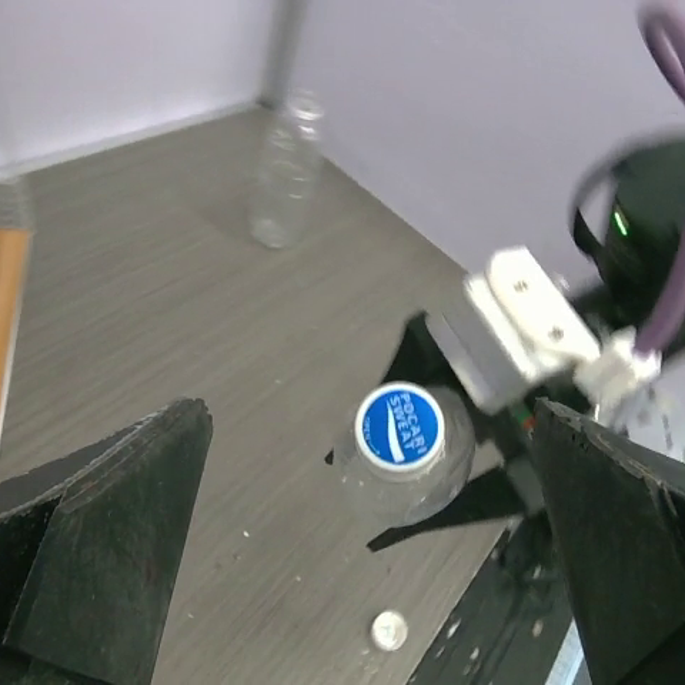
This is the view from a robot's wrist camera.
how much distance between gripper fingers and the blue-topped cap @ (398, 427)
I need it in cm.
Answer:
3.3
